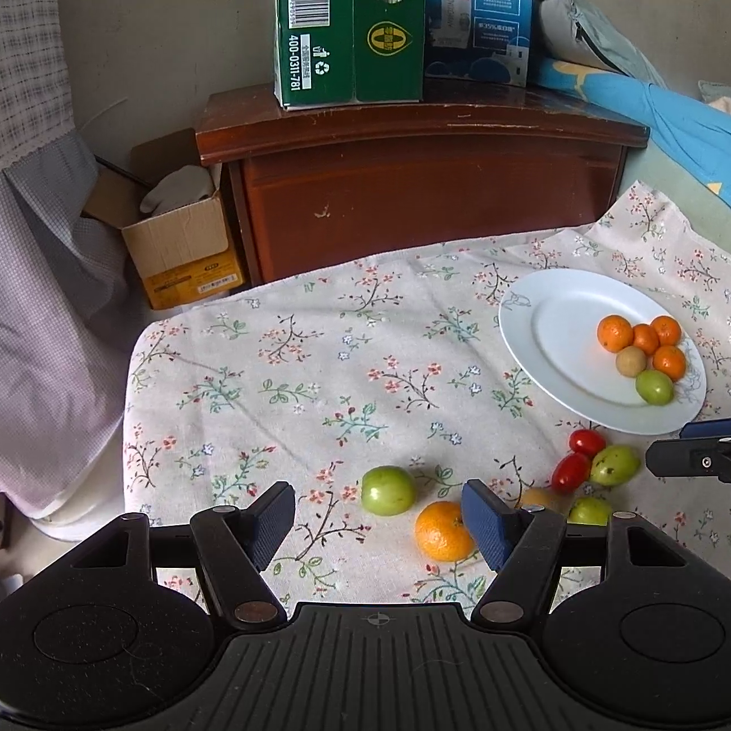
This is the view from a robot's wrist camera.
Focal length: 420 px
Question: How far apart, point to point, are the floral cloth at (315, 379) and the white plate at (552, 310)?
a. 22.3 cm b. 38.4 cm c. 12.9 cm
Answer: a

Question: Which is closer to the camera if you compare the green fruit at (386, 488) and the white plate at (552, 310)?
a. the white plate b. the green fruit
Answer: b

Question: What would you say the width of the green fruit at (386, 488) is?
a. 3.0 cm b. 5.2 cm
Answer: a

